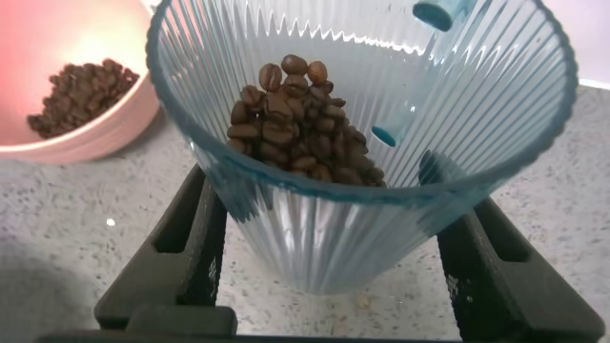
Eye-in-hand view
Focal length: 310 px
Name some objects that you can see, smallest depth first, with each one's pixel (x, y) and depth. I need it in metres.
1. coffee bean: [244, 131]; 0.108 m
2. coffee bean: [304, 162]; 0.111 m
3. coffee bean: [274, 132]; 0.111 m
4. coffee bean: [239, 112]; 0.112 m
5. coffee bean: [276, 109]; 0.112 m
6. coffee bean: [320, 146]; 0.114 m
7. coffee bean: [295, 106]; 0.116 m
8. coffee bean: [324, 125]; 0.117 m
9. coffee bean: [296, 86]; 0.119 m
10. coffee bean: [270, 74]; 0.120 m
11. pink bowl: [37, 37]; 0.239 m

